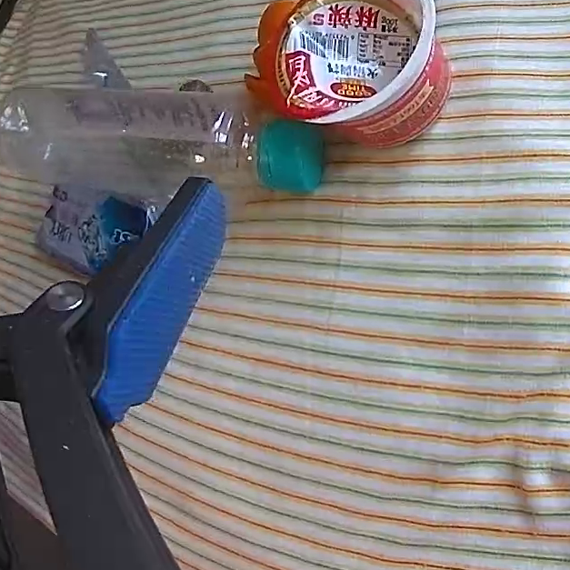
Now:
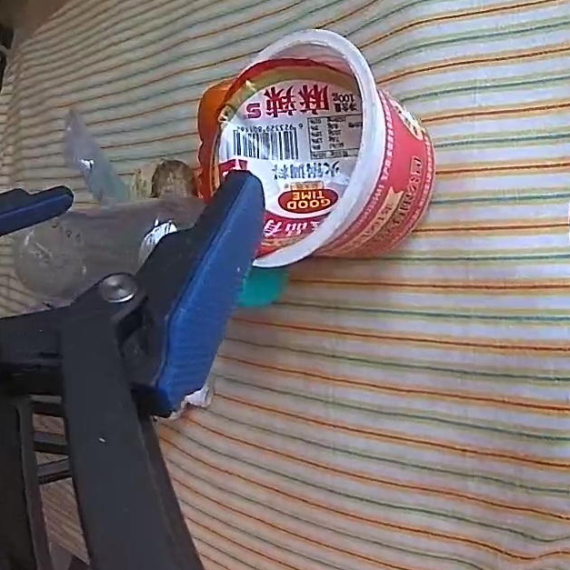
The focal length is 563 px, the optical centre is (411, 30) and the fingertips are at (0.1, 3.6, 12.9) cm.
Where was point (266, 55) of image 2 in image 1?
out of view
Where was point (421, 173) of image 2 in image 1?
[446, 78]
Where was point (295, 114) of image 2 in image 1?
[349, 28]
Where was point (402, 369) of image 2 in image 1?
[414, 228]
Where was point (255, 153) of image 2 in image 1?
[315, 50]
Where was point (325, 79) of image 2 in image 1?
[379, 4]
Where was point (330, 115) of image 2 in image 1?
[376, 33]
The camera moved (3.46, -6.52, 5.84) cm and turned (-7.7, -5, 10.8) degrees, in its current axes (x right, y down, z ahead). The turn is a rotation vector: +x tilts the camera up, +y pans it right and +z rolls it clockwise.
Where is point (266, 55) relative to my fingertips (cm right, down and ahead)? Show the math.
Match in image 1: out of view, so can't triangulate
Depth by eye ~ 17.7 cm
Right of the camera = (x - centre x) * depth / focal length = (266 - 411) * 17.7 / 563 = -4.6 cm
Down from the camera = (y - centre y) * depth / focal length = (55 - 30) * 17.7 / 563 = 0.8 cm
From the fingertips = (right, down, depth) - fingertips = (-4.6, 0.8, 17.7) - (0.1, 3.6, 12.9) = (-4.7, -2.8, 4.8) cm
Between the fingers? no
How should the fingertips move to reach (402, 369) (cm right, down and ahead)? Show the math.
Match in image 1: (414, 228)
Lens distortion: too large to triangulate
Depth by eye ~ 16.0 cm
Right of the camera ~ -0.3 cm
Down from the camera ~ 11.1 cm
From the fingertips = (right, down, depth) - fingertips = (-0.3, 11.1, 16.0) - (0.1, 3.6, 12.9) = (-0.4, 7.5, 3.1) cm
Between the fingers? no
